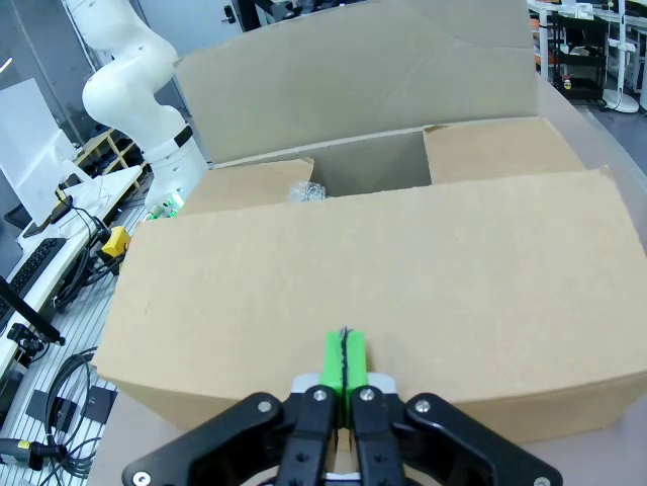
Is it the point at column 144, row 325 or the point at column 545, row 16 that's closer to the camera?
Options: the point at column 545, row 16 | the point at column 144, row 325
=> the point at column 144, row 325
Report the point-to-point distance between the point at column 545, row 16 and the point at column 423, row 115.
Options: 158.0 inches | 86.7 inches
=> 86.7 inches
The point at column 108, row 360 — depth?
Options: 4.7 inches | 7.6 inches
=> 7.6 inches
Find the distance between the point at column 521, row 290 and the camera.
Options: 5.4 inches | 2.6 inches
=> 5.4 inches
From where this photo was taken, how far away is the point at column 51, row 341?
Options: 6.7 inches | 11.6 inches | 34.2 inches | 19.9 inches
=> 19.9 inches
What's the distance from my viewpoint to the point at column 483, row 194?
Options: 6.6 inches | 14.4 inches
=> 6.6 inches
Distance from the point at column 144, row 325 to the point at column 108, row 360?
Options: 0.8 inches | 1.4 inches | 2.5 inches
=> 1.4 inches
